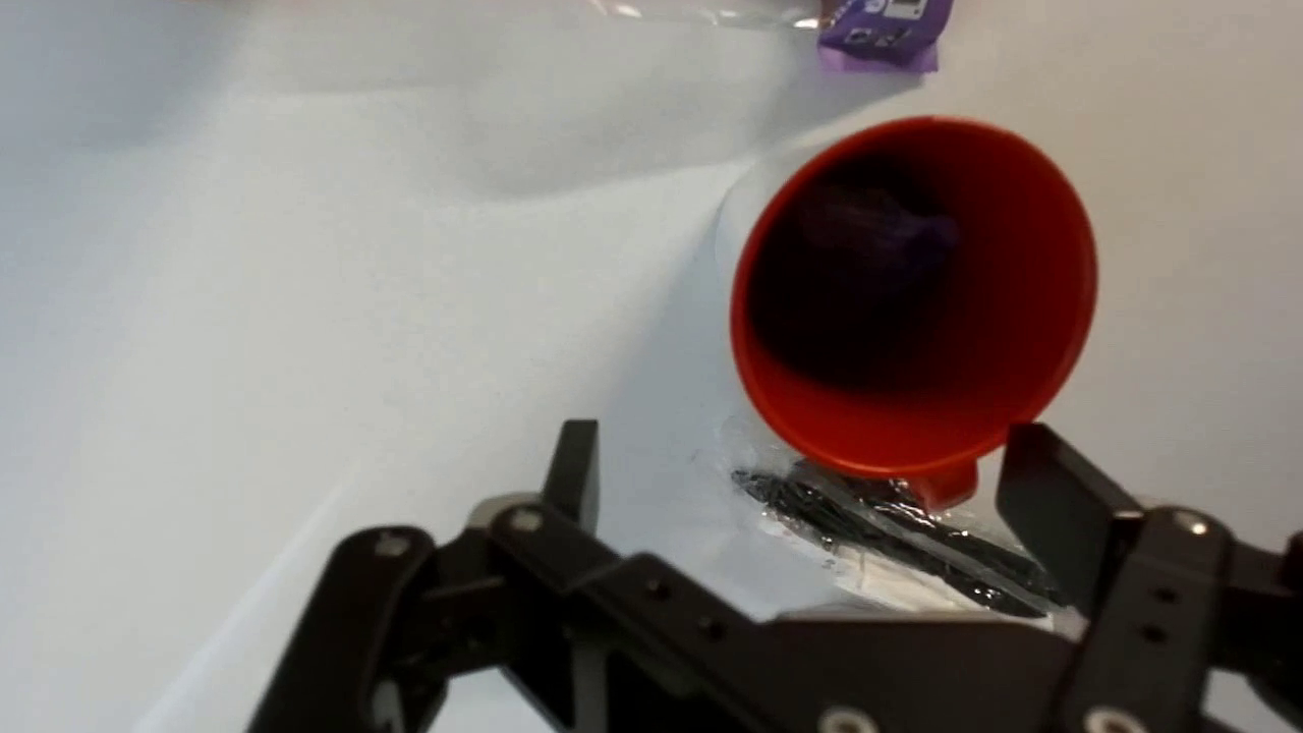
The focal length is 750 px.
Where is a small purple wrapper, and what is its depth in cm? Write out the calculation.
Location: (880, 37)
Edges: (819, 36), (939, 36)
Apparent span = 939 - 819 = 120 px
True span ≈ 4.0 cm
Depth = focal length × true span / apparent span = 750 × 4.0 / 120 = 25.0 cm
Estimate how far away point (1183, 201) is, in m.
0.28
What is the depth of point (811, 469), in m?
0.30
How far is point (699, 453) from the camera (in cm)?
30.1
